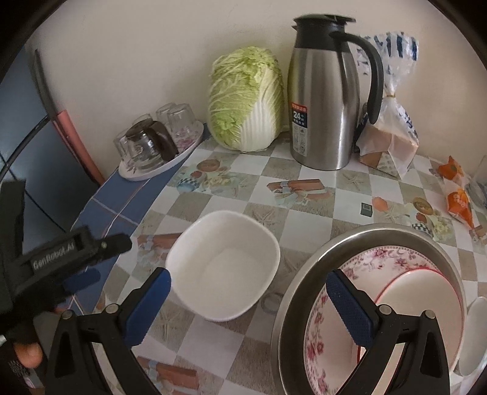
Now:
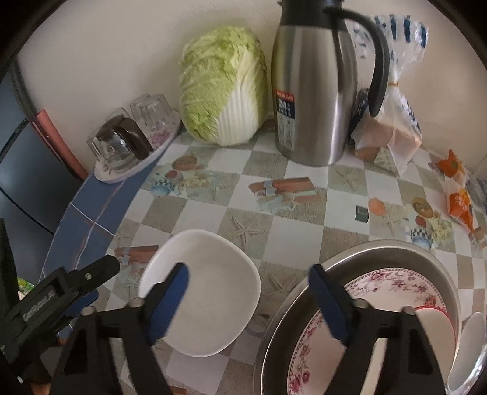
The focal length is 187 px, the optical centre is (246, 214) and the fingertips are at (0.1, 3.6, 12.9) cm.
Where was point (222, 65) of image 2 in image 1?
[247, 80]
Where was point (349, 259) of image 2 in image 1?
[353, 237]
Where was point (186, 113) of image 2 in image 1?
[214, 120]
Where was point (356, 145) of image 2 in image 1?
[361, 152]
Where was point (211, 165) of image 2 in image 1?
[234, 167]
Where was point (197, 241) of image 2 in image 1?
[223, 221]
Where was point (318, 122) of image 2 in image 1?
[327, 131]
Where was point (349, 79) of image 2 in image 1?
[352, 93]
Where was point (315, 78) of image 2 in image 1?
[324, 93]
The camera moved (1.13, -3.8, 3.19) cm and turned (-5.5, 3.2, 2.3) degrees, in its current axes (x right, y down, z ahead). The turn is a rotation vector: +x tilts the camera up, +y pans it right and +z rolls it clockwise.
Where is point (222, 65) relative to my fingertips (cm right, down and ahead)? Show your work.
Same point in image 1: (247, 80)
Lens distortion: too large to triangulate
Depth ≈ 18.0 cm
Right of the camera ≈ -3.1 cm
Down from the camera ≈ -18.8 cm
Offset = (right, down, depth) - fingertips = (-3.1, -18.8, 18.0) - (0.1, 3.6, 12.9) = (-3.2, -22.4, 5.1) cm
Would closing now pinch that exact spot? no
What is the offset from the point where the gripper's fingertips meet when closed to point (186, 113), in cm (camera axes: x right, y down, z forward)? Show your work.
Same point in image 1: (214, 120)
Lens distortion: too large to triangulate
Depth ≈ 25.0 cm
Right of the camera ≈ -9.4 cm
Down from the camera ≈ -15.6 cm
Offset = (right, down, depth) - fingertips = (-9.4, -15.6, 25.0) - (0.1, 3.6, 12.9) = (-9.5, -19.2, 12.1) cm
Would closing now pinch that exact spot? no
